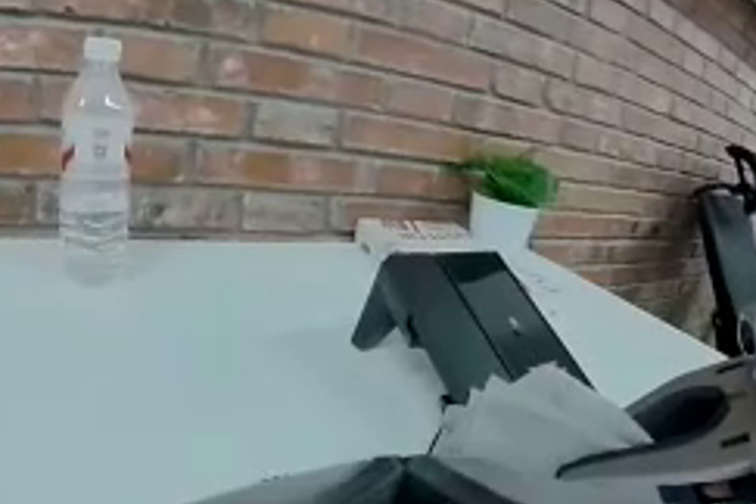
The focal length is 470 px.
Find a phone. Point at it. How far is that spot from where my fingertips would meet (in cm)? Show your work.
Where the fingertips would meet: at (427, 447), depth ≈ 11.0 cm
Phone: at (468, 315), depth ≈ 33.5 cm
Forward = object depth - fingertip depth = 33.5 - 11.0 = 22.5 cm
Right of the fingertips ≈ 4.5 cm
Down from the fingertips ≈ 0.8 cm
Distance = √(forward² + right² + down²) = √(22.5² + 4.5² + 0.8²) = 23.0 cm
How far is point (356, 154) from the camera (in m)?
0.642
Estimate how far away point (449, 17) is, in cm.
64.0
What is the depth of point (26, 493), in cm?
18.9
